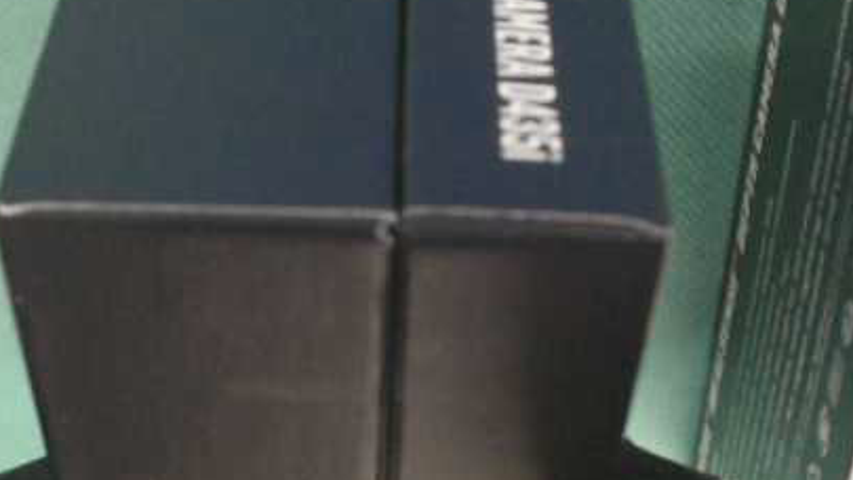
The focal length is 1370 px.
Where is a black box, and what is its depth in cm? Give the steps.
Pixel: (333, 409)
Edge pixels: (34, 388), (632, 388)
Size in the image = 632 − 34 = 598 px
Physical size ≈ 4.6 cm
Depth = focal length × physical size ÷ size in the image = 1370 × 4.6 ÷ 598 = 10.5 cm
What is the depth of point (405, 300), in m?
0.098
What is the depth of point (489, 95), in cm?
10.0
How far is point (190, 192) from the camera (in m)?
0.094
